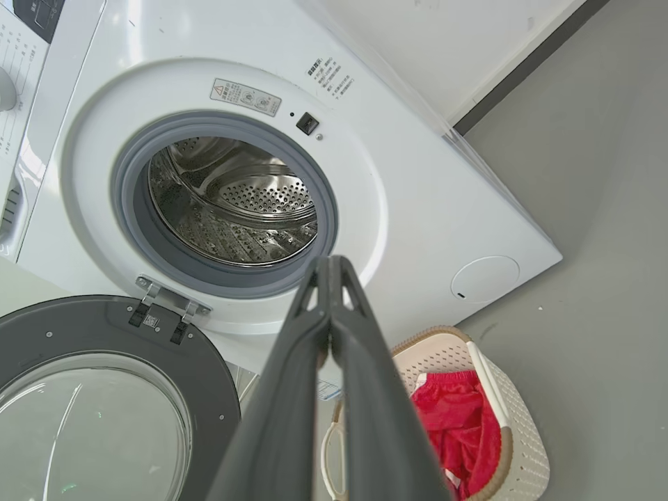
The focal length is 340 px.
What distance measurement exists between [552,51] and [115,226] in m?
1.087

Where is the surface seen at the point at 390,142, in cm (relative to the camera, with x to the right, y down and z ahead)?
(7.0, -13.6, 43.4)

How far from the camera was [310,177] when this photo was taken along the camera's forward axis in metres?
0.483

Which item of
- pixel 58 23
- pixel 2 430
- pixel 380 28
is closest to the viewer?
pixel 58 23

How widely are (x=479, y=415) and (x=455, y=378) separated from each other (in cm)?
7.0

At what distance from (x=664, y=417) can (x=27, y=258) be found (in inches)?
36.53

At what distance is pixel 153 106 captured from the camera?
0.416m

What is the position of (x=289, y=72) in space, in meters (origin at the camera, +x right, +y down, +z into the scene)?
(-0.051, -0.199, 0.380)

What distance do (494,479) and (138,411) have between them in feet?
1.662

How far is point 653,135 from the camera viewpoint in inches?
22.78

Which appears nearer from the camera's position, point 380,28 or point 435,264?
point 435,264

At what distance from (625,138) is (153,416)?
0.940m

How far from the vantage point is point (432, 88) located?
94.4 cm

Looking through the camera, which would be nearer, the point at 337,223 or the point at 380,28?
the point at 337,223

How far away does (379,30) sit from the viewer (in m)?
0.861

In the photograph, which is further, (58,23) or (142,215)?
(142,215)

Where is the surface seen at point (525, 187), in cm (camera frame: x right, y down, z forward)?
(41.0, -13.7, 74.8)

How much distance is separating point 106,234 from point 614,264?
803mm

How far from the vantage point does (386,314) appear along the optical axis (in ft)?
2.104

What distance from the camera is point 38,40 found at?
0.362 meters

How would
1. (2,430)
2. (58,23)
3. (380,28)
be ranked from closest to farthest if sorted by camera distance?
(58,23) → (2,430) → (380,28)

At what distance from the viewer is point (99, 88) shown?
1.280 feet

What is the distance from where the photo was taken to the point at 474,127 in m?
1.008
